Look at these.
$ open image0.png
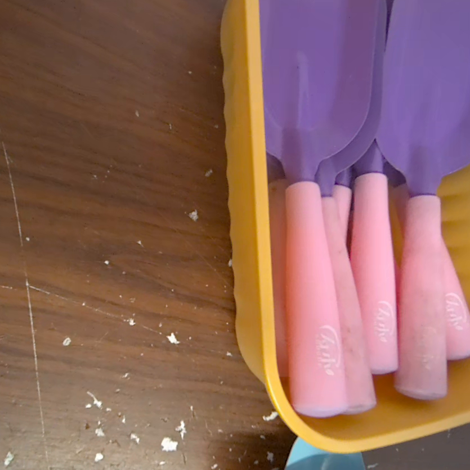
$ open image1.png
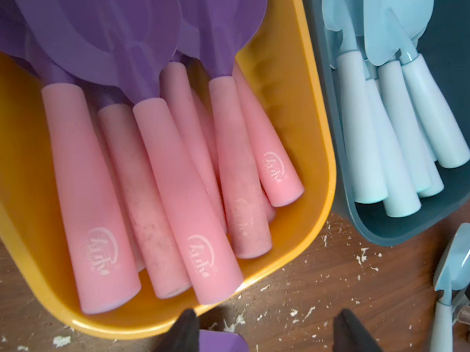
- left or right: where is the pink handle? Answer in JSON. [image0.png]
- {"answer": "right"}
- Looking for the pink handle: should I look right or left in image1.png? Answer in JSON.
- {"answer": "left"}
